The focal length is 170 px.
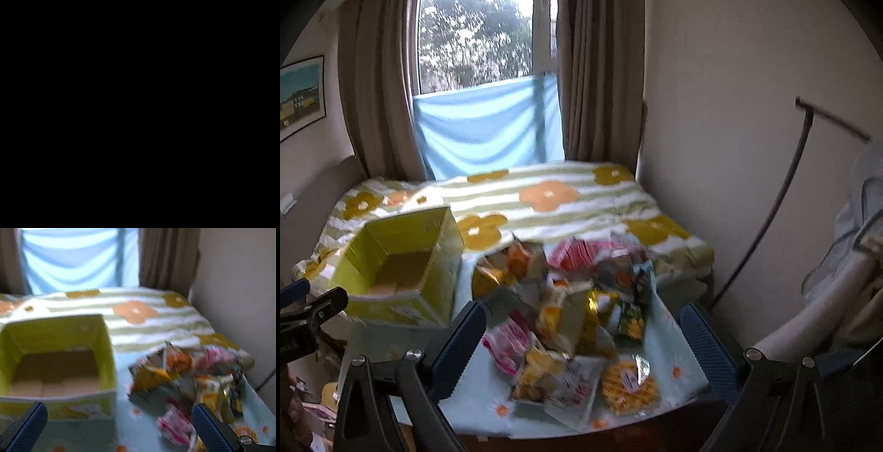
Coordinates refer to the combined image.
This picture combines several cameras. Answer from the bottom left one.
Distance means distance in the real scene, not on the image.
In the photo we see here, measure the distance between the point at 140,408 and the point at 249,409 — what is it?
1.008 ft

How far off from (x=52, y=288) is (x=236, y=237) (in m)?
1.42

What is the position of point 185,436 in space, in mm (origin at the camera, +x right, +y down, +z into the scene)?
(92, 176, 271)

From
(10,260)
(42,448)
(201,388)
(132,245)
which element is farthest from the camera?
(132,245)

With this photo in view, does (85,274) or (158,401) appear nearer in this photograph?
(158,401)

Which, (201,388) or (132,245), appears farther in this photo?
(132,245)

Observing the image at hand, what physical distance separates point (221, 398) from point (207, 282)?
1.13 m

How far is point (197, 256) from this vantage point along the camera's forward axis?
1.26 meters

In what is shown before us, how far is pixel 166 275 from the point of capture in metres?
1.38

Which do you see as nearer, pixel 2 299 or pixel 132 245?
pixel 2 299

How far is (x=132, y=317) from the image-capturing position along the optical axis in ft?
3.18

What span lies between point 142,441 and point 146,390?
0.424ft

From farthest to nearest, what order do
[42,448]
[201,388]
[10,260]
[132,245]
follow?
1. [132,245]
2. [10,260]
3. [201,388]
4. [42,448]

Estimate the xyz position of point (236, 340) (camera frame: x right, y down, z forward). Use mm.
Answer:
(621, -13, 947)

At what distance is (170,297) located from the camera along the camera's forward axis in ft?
4.06

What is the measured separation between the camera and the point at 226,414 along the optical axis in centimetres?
32.4

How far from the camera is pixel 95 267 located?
128.7 centimetres

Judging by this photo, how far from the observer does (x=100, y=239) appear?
1185mm

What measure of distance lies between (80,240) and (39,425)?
1409mm

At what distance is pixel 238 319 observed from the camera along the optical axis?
92.7 centimetres

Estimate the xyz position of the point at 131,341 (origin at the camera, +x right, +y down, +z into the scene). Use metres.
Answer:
(-0.030, 0.008, 0.818)

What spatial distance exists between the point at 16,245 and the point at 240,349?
160.5 cm

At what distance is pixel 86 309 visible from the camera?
3.215 feet
